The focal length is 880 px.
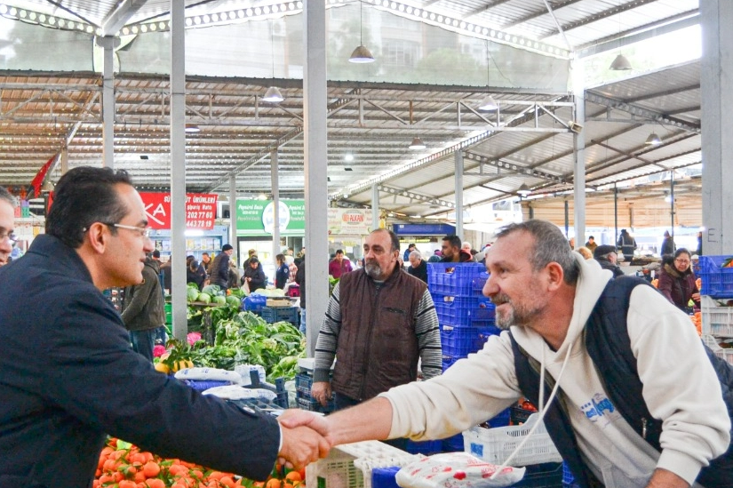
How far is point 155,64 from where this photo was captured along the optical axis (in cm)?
1712

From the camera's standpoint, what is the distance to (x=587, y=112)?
2271cm

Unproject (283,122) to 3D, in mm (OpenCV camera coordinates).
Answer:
(-2046, -3002, 21777)

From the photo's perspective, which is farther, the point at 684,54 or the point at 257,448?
the point at 684,54

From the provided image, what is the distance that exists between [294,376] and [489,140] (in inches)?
822

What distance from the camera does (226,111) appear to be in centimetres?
2147

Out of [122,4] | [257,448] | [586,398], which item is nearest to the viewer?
[257,448]

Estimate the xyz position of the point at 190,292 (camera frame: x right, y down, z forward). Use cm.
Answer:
(-269, 73, 1331)

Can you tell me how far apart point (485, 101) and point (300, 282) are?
8633mm

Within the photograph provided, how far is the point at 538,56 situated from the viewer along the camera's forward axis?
20.9 meters

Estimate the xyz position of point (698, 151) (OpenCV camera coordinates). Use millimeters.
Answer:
(10261, -2858, 28521)

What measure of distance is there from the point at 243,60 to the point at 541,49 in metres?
7.18

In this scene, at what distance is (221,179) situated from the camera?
34.1 meters

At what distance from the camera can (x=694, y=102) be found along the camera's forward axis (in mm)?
21813

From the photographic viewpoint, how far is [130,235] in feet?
6.67

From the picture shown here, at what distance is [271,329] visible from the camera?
11.1 meters

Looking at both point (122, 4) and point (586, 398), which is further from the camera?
point (122, 4)

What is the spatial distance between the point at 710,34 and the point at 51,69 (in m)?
13.1

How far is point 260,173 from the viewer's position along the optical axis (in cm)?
3448

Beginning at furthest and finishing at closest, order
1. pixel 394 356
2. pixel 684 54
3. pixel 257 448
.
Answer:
1. pixel 684 54
2. pixel 394 356
3. pixel 257 448

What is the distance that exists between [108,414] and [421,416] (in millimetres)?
1120

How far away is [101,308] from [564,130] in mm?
20721

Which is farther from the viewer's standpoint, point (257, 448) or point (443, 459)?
point (443, 459)
